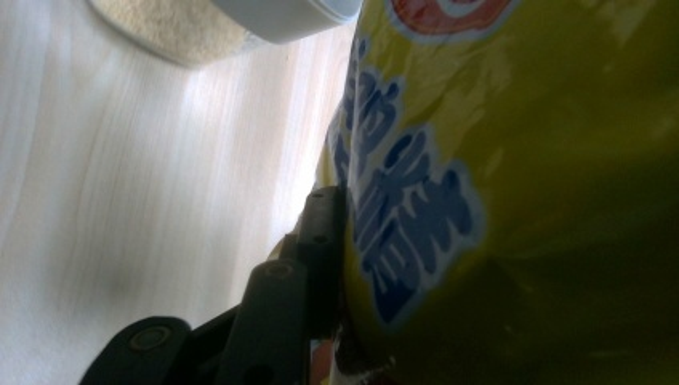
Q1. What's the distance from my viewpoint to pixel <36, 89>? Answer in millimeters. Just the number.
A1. 139

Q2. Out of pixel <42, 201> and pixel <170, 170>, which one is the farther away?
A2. pixel <170, 170>

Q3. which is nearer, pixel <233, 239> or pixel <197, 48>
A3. pixel <197, 48>

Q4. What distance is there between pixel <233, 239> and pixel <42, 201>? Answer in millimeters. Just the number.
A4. 102

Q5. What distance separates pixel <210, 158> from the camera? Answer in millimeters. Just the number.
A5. 207

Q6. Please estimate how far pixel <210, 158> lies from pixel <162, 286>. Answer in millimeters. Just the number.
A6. 76

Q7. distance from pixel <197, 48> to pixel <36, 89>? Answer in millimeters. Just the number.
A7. 73

